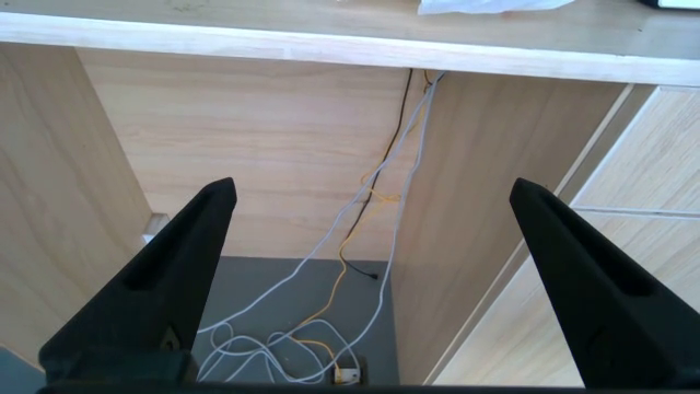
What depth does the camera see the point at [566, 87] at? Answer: 0.35 metres.
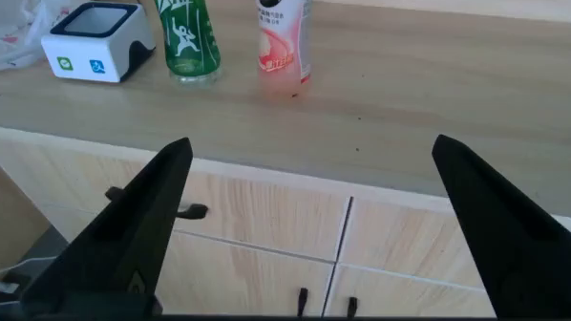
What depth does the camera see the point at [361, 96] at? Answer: 0.39 metres.
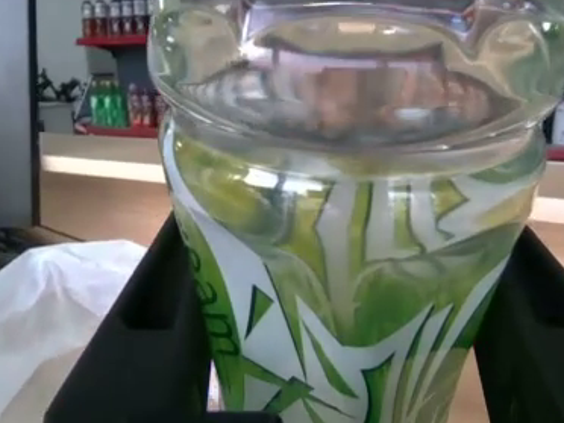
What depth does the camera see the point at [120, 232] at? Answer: 0.68 metres.
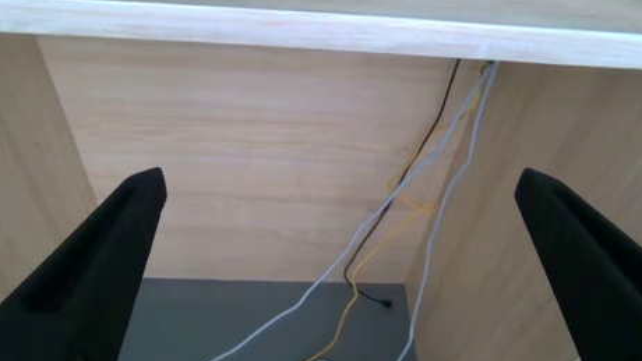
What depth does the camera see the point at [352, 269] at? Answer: 1.17 metres.
